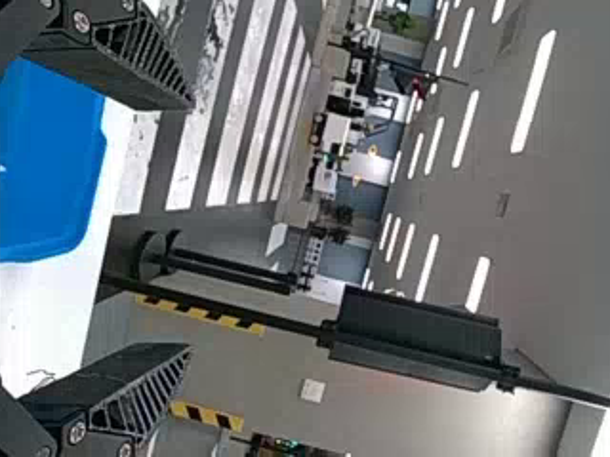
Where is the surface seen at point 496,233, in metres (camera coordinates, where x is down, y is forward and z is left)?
(0.051, 4.205, -2.037)

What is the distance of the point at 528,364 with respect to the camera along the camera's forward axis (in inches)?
111.12

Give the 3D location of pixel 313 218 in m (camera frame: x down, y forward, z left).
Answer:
(-0.218, 8.574, -0.201)

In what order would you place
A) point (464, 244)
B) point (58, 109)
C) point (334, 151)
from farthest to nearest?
point (334, 151)
point (464, 244)
point (58, 109)

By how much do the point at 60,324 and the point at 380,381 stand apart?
2185 mm

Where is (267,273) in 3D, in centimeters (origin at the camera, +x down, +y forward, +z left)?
(28.4, 265.1, 22.7)

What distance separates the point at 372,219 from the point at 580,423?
10.085m

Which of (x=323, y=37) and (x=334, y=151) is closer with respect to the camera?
(x=323, y=37)

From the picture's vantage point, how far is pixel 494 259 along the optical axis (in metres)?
4.064

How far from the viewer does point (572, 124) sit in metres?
3.232

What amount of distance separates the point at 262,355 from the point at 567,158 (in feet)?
9.273

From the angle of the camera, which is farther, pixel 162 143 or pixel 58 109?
pixel 162 143

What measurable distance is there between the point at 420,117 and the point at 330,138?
13.746ft

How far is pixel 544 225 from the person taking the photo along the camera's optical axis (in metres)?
3.262

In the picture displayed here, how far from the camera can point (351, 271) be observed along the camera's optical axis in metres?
12.311

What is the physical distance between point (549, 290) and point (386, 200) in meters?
9.159

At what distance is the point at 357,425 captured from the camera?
2.473 metres

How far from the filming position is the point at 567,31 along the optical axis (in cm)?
377.1

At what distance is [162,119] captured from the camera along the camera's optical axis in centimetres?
232.8

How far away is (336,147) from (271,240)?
7.299ft

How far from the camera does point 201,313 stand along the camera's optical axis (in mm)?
2524

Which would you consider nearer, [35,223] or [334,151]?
[35,223]

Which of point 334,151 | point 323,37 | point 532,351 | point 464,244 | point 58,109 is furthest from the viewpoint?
point 334,151
